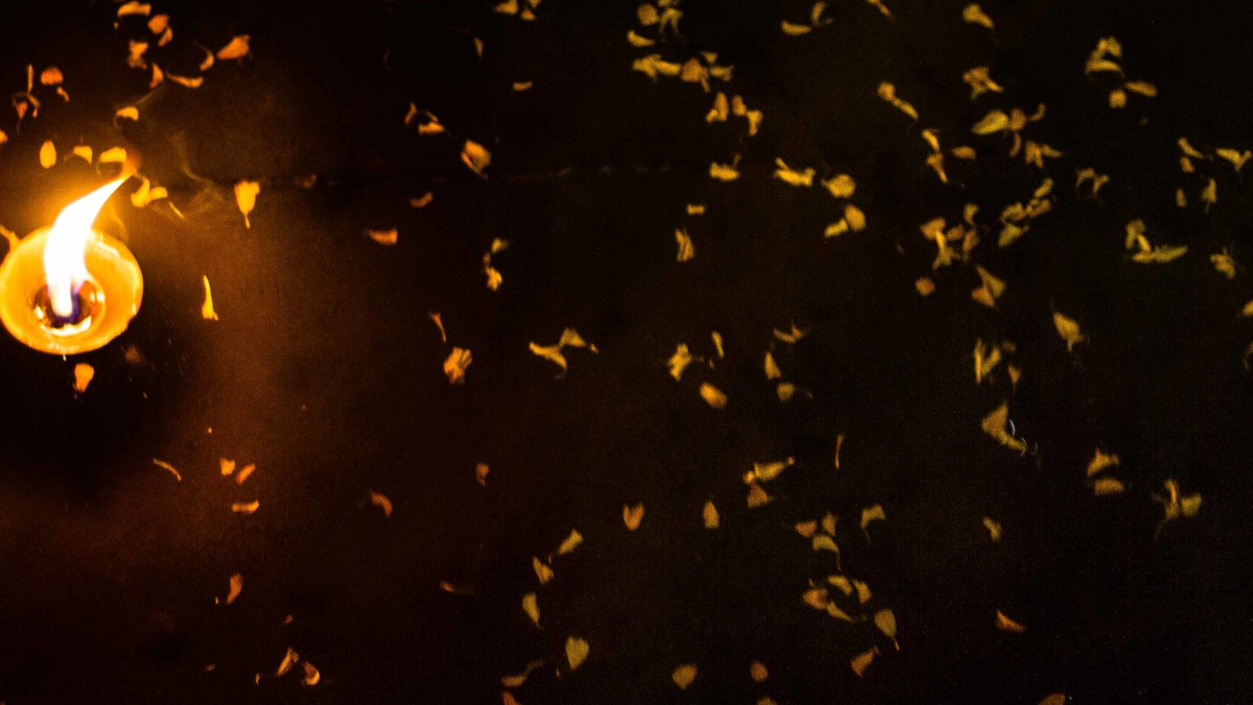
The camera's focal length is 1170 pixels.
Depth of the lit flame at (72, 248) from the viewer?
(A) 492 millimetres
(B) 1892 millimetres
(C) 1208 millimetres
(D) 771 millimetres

(A)

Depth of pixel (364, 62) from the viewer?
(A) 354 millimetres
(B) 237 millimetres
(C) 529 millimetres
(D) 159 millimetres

(C)

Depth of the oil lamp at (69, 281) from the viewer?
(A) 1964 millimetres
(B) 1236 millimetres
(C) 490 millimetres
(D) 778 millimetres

(C)

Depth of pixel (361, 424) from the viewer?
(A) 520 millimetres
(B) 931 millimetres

(A)

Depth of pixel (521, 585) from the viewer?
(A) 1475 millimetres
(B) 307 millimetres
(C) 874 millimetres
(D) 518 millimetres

(D)

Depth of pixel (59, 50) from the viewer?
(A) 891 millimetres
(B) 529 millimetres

(B)

